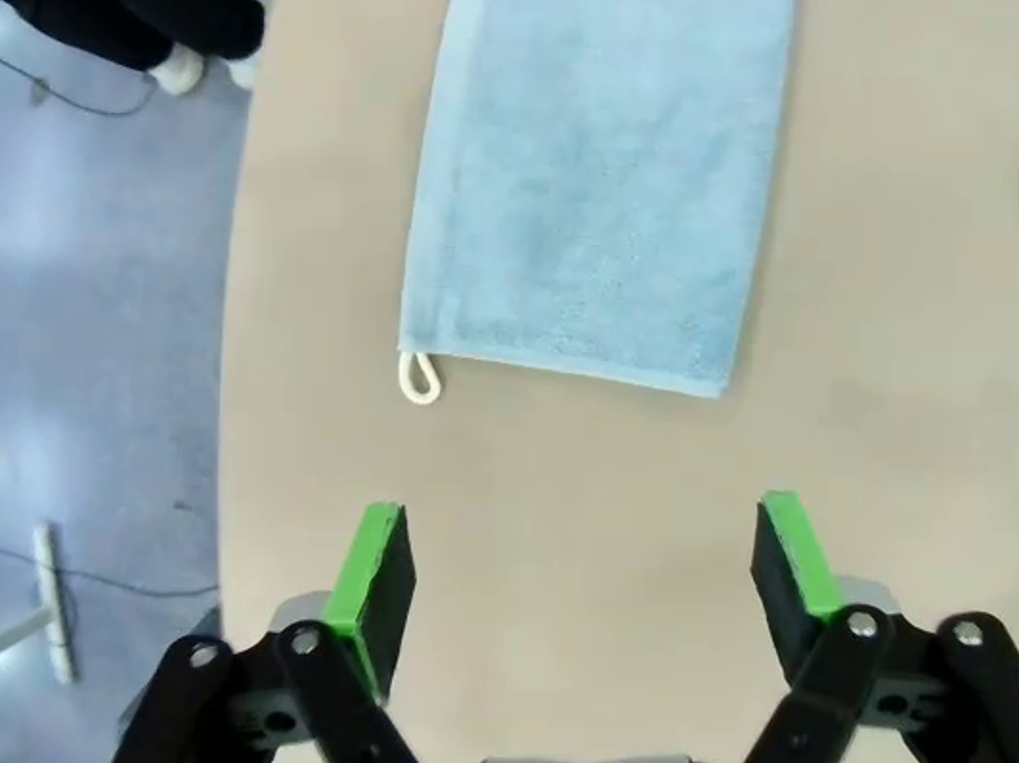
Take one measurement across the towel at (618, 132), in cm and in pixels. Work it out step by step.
Actual size ≈ 17.8 cm
Endpoints: (430, 106), (773, 154)
Size in the image = √((773 - 430)² + (154 - 106)²) = 346 px
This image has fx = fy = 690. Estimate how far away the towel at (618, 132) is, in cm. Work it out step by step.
Depth = focal length × actual size / size in the image = 690 × 17.8 / 346 = 35.5 cm
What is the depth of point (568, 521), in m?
0.35
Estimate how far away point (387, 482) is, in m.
0.36
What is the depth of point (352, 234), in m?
0.35
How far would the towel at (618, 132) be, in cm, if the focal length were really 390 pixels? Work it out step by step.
Depth = focal length × actual size / size in the image = 390 × 17.8 / 346 = 20.1 cm
